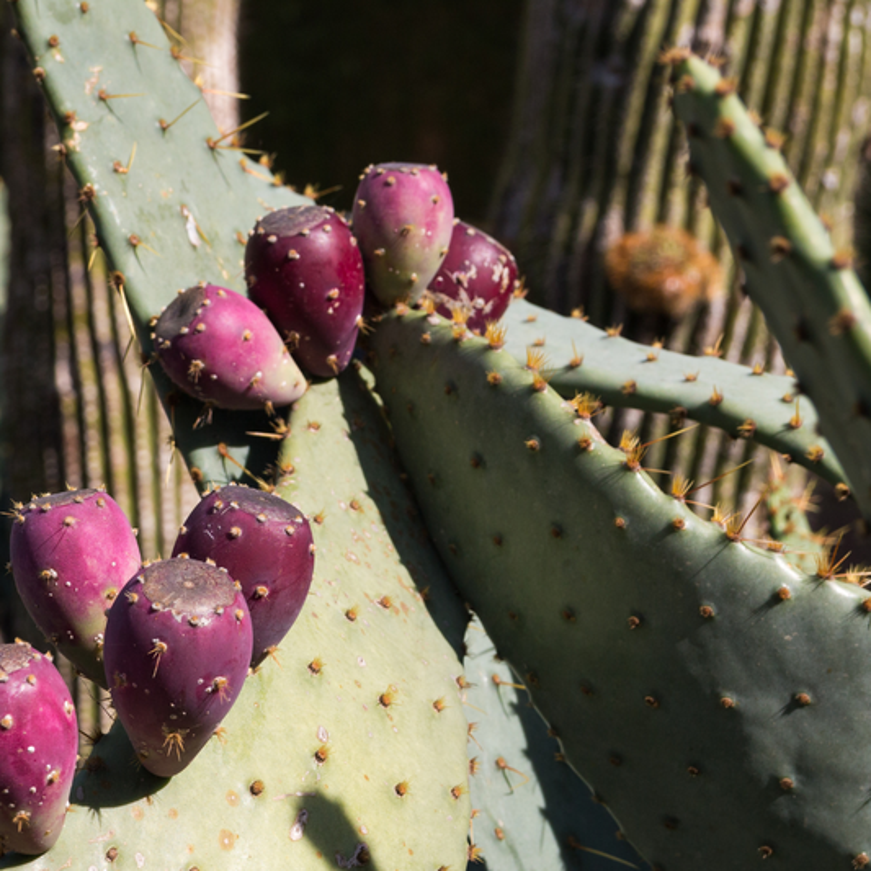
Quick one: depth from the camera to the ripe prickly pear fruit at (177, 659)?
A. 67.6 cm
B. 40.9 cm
B.
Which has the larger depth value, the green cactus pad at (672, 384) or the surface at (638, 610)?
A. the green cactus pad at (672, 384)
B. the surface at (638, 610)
A.
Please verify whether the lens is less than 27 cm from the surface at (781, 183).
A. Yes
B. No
B.
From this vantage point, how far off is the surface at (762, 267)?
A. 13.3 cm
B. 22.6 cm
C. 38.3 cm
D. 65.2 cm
C.
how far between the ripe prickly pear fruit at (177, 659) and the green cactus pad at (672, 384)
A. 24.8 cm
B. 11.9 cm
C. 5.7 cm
A.
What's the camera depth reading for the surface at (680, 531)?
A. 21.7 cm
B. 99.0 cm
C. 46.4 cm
C.
